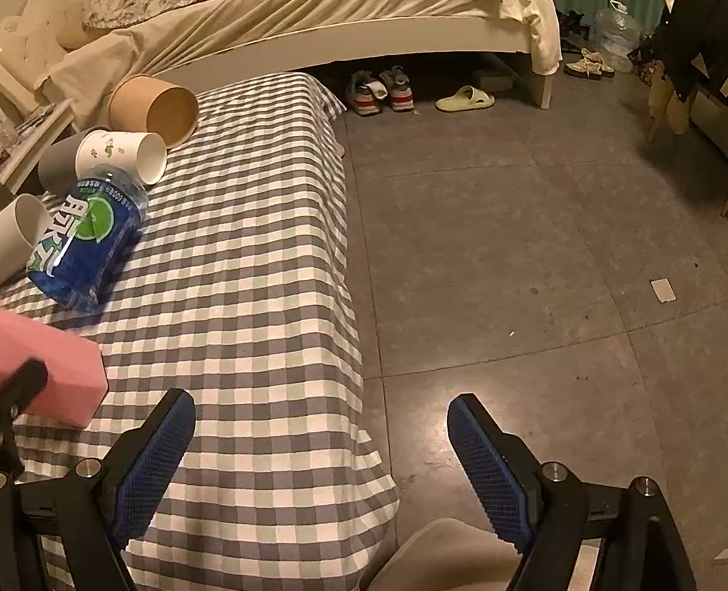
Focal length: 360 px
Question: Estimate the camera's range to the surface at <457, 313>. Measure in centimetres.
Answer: Depth: 78cm.

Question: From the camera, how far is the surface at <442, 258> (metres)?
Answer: I'd say 0.86m.

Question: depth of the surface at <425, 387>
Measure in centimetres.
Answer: 70cm, roughly.

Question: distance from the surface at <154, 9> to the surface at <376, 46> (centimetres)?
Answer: approx 83cm

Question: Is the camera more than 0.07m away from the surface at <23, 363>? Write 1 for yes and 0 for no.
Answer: 1

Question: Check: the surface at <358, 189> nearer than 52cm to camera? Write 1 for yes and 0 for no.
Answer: 0

